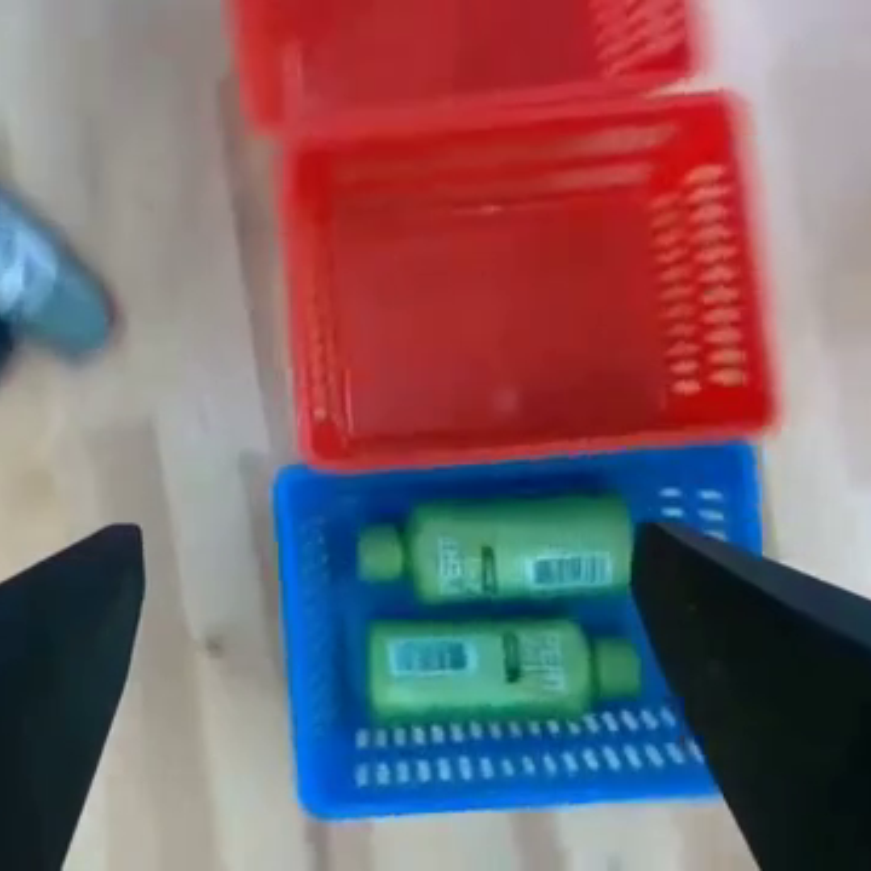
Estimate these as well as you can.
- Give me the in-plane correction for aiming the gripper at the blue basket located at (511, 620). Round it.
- Right: 0.06 meters / down: 0.11 meters
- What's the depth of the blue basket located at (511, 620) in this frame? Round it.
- About 0.29 meters
